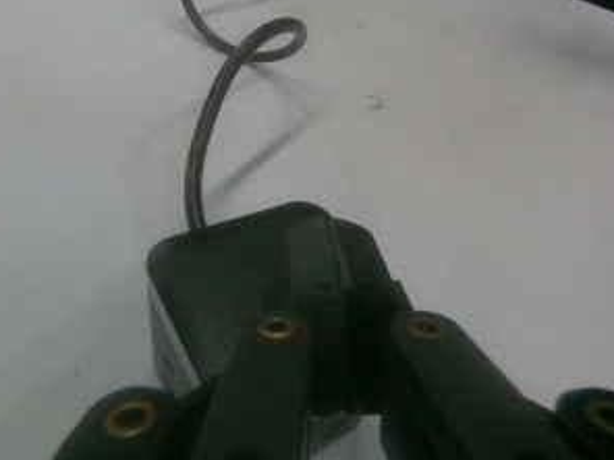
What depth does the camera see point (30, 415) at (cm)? ~14.4 cm
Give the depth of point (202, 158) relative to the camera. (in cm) ~19.7 cm
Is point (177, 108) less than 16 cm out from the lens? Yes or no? No
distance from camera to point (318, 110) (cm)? ~29.7 cm
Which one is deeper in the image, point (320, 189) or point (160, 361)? Point (320, 189)
